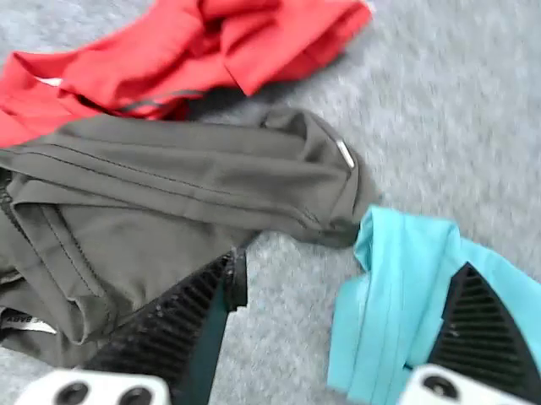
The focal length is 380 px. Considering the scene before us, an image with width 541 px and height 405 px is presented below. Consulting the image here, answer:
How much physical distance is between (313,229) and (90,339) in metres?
0.133

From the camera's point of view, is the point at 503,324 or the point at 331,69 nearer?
the point at 503,324

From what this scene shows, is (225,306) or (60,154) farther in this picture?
(60,154)

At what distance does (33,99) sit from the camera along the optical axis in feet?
0.758

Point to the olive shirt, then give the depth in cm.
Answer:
(170, 194), 20.0 cm

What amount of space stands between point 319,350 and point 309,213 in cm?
8.3

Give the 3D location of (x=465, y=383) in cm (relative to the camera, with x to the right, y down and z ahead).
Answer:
(3.6, 3.3, 6.8)

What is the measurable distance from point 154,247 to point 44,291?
57 millimetres

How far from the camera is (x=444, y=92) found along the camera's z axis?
0.893 ft

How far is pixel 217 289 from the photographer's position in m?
0.113

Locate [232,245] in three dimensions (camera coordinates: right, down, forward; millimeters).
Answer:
(-17, 28, 227)

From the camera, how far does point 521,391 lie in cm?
6.9

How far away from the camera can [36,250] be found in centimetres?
19.2

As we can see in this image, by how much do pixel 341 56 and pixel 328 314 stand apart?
17.6cm

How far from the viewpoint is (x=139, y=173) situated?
0.633 ft

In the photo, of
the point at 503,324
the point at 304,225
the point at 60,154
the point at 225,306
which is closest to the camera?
the point at 503,324

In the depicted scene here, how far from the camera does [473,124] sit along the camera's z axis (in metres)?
0.268

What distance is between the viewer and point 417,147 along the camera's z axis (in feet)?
0.863
